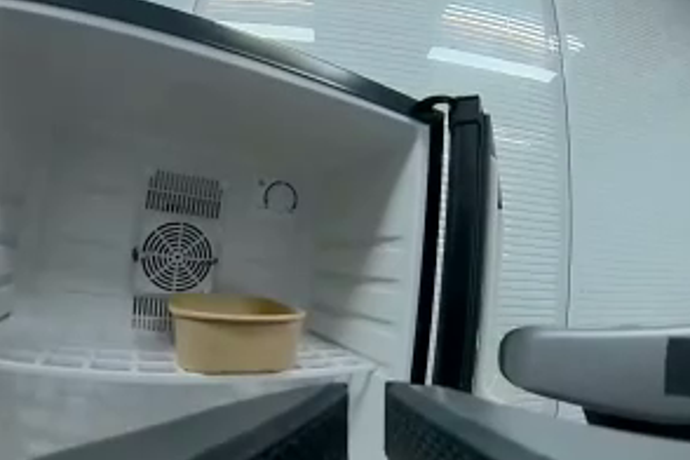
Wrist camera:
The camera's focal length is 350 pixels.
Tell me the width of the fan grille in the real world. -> 8.4 centimetres.
